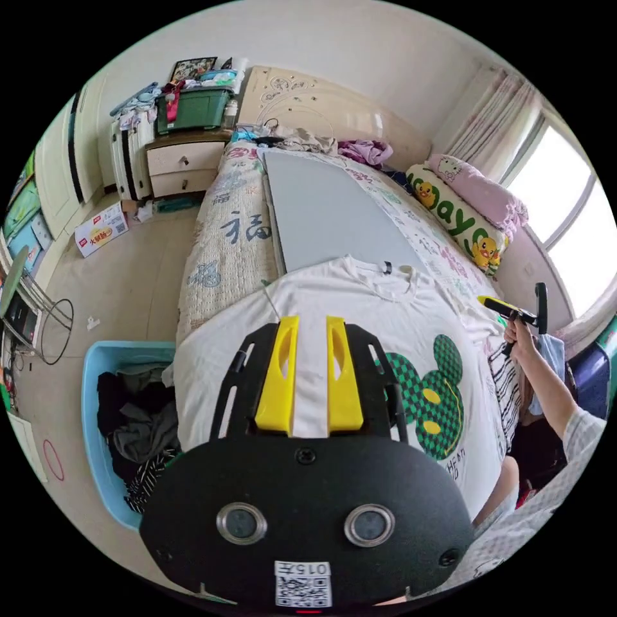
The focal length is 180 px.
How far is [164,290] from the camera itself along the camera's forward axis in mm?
665

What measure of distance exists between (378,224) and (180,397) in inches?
24.96

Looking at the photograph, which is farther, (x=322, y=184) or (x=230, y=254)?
(x=322, y=184)

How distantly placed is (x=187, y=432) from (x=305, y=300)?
24.5cm

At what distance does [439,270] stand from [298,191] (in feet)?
1.751

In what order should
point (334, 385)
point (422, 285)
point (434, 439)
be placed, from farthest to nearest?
point (422, 285) → point (434, 439) → point (334, 385)

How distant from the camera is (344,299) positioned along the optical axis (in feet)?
0.963

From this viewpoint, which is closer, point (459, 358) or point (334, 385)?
point (334, 385)

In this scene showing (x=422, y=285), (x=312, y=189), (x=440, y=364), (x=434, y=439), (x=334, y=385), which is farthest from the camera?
(x=312, y=189)

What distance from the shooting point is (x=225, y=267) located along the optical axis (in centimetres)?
29.3

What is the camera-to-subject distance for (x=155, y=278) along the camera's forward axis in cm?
67.1

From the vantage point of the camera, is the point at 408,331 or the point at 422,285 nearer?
the point at 408,331

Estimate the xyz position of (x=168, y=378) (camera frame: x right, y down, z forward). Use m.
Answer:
(-0.411, 0.186, 0.408)

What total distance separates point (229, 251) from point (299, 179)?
414 millimetres

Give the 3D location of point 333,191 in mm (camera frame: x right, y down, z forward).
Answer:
(82, -423, 538)

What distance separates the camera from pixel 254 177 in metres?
0.466

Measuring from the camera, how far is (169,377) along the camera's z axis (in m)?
0.408

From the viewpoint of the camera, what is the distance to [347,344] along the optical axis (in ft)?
0.312

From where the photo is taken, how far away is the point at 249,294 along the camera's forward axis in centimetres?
27.4

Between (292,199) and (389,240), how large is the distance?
11.56 inches

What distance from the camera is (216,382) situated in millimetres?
197

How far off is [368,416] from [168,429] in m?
0.537

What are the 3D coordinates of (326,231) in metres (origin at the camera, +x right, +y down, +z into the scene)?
(0.036, -0.187, 0.385)
